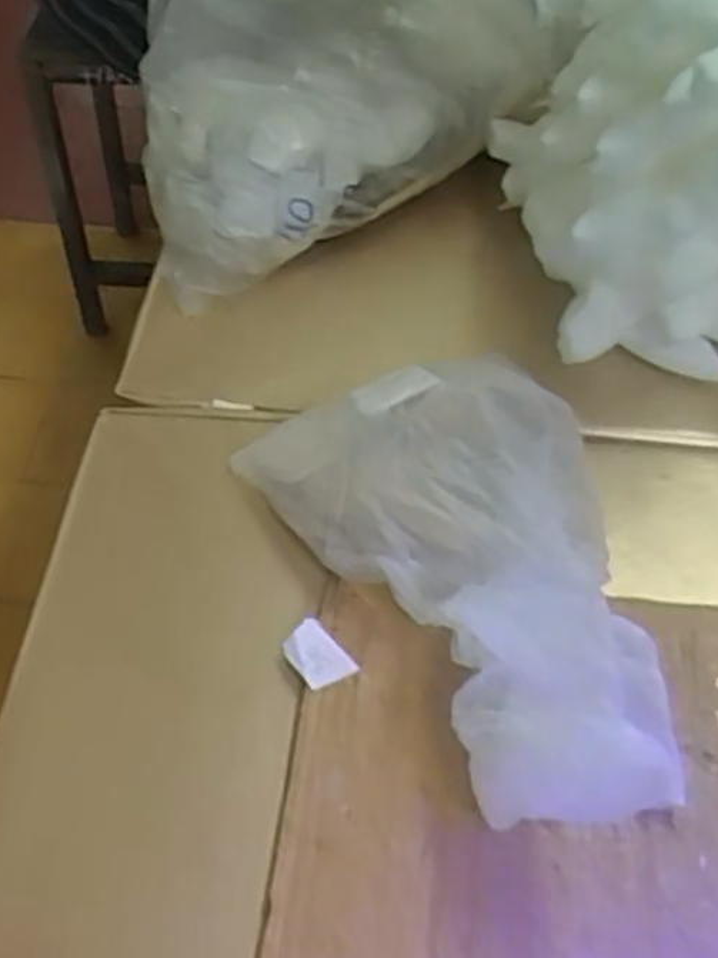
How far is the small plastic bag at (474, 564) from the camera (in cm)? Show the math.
Endpoints: (370, 382), (676, 808)
Real span ≈ 21.9 cm
Span in pixels = √((676 − 370)² + (808 − 382)²) = 525 px
Focal length ≈ 970 px
Depth = focal length × real span / span in pixels = 970 × 21.9 / 525 = 40.5 cm
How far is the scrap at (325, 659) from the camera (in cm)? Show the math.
Endpoints: (302, 620), (352, 675)
Real span ≈ 3.1 cm
Span in pixels = √((352 − 302)² + (675 − 620)²) = 74 px
Depth = focal length × real span / span in pixels = 970 × 3.1 / 74 = 40.6 cm
